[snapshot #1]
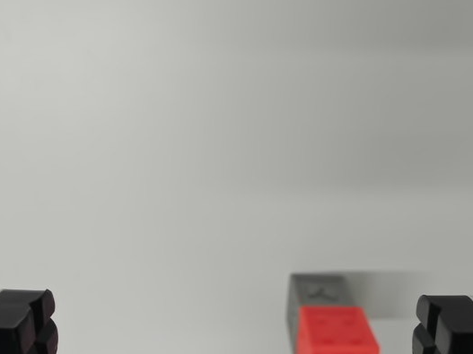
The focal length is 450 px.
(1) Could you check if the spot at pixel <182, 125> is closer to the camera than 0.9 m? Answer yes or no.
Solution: yes
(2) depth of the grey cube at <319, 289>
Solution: approx. 0.438 m
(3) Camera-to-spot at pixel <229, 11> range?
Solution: approx. 0.371 m
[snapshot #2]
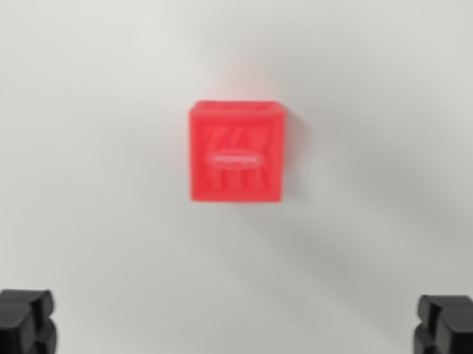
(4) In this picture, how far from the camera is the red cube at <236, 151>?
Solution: approx. 0.258 m
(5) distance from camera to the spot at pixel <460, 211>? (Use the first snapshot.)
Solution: approx. 0.430 m
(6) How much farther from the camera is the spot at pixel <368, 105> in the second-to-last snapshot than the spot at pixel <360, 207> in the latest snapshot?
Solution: 0.072 m
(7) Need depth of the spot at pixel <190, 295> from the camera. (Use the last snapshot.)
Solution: approx. 0.345 m
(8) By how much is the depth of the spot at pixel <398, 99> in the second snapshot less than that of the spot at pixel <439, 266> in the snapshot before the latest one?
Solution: 0.146 m
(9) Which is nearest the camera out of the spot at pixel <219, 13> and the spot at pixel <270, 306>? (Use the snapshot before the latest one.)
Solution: the spot at pixel <219, 13>
